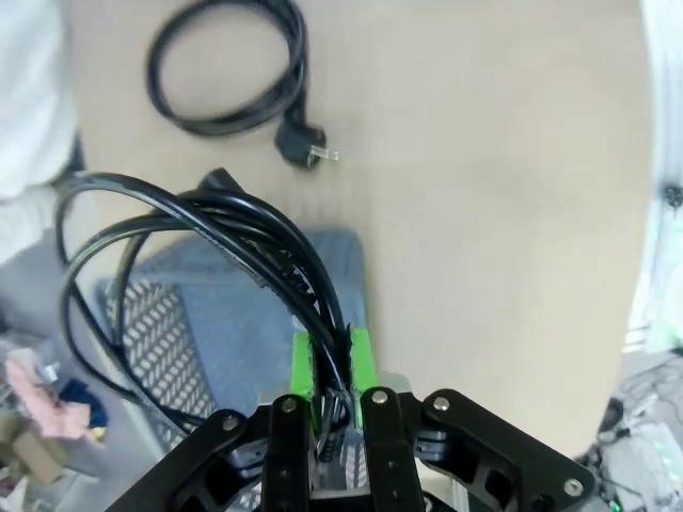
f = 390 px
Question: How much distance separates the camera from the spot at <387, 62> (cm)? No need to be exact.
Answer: Its depth is about 29 centimetres.

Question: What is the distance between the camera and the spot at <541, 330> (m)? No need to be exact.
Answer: The depth is 0.37 metres.

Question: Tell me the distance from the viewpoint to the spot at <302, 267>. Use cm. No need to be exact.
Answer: Roughly 14 centimetres from the viewpoint.

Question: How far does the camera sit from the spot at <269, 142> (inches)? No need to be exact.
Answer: Around 13 inches.

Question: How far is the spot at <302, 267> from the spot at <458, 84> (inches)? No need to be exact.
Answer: Around 10 inches, point to point.

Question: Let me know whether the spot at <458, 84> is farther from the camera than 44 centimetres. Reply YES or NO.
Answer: NO

